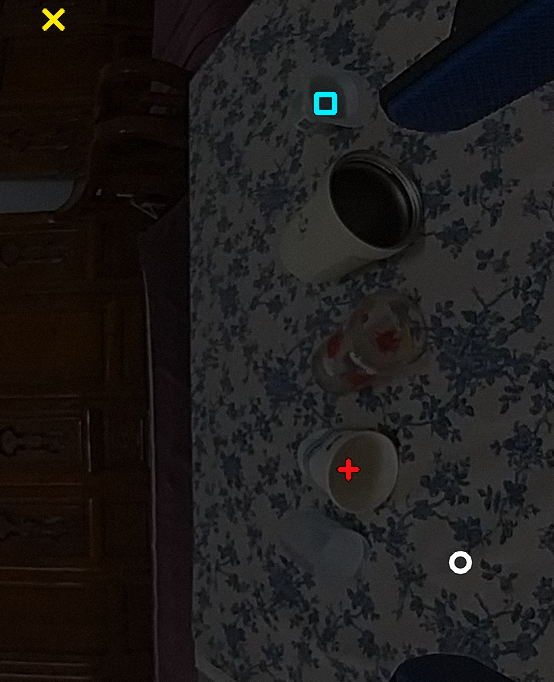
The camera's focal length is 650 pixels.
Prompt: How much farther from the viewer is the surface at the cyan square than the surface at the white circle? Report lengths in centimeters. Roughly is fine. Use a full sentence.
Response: The depth of the surface at the cyan square minus the depth of the surface at the white circle comes out to 14 cm.

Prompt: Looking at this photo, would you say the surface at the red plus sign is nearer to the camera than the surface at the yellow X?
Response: yep

